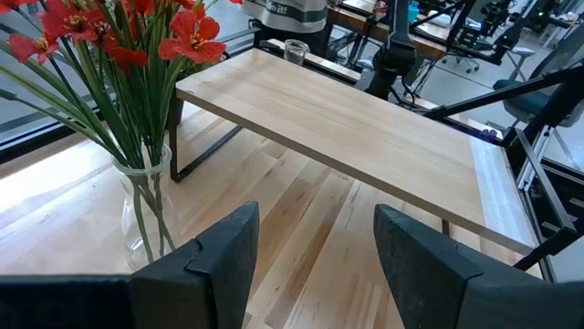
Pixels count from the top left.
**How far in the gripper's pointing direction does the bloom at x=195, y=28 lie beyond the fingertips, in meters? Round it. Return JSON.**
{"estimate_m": 0.09}

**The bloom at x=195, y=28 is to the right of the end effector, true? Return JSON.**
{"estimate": false}

